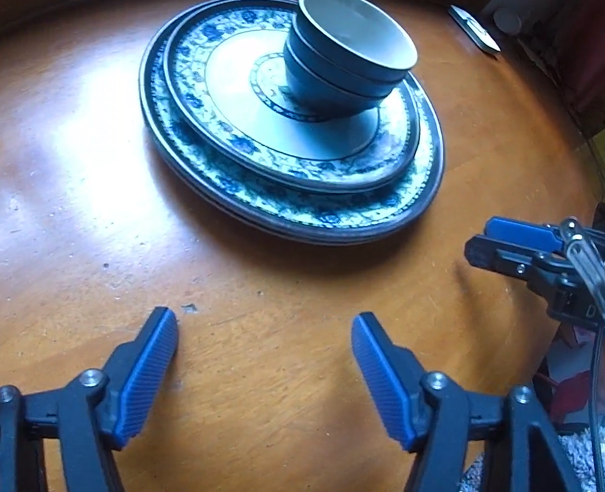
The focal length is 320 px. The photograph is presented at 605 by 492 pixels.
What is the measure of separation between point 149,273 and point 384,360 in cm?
10.4

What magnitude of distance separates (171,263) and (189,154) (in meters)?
0.050

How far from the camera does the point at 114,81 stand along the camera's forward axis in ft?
0.449

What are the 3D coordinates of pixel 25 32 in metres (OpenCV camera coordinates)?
(-0.173, -0.137, 0.108)

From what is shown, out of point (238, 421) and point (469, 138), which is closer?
point (238, 421)

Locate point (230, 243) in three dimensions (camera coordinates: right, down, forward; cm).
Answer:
(-3.4, -0.1, 14.7)

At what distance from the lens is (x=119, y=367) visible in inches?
3.00

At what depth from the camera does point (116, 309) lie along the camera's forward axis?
0.395ft

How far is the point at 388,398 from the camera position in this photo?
0.086m

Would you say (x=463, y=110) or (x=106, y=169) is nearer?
(x=106, y=169)

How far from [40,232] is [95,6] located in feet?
0.522

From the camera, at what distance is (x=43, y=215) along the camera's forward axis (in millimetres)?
112

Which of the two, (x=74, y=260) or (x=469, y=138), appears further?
(x=469, y=138)

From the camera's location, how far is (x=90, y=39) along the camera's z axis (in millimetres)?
131

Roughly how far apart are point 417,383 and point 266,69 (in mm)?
162

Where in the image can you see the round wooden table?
[15, 216]

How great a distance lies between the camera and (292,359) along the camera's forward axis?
14.3cm

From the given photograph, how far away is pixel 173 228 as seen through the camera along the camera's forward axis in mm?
139
